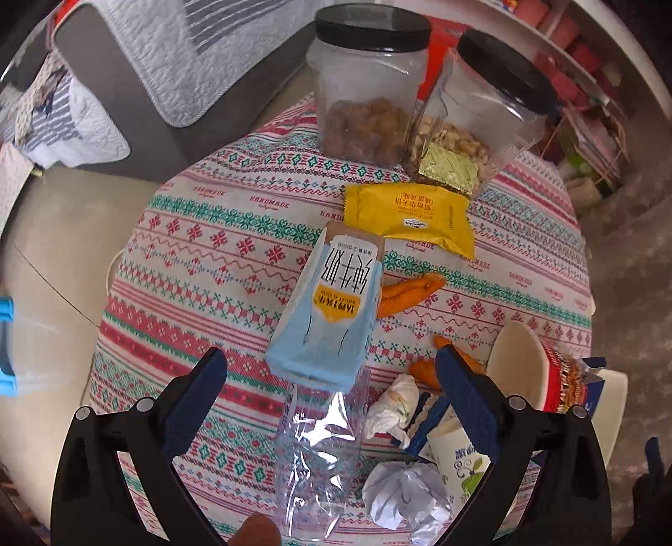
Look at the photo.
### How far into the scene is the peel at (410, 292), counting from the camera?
20.2 centimeters

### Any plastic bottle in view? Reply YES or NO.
YES

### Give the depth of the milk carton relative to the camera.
15.2 centimeters

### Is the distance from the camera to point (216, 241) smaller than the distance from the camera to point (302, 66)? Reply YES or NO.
YES

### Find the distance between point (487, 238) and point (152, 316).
34.8 centimeters

